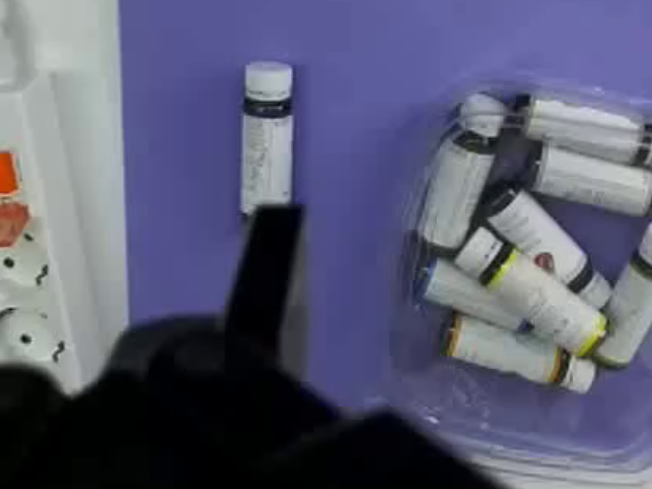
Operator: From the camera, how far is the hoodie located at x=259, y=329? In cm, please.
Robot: Not in this picture.
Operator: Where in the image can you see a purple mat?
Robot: x=369, y=19
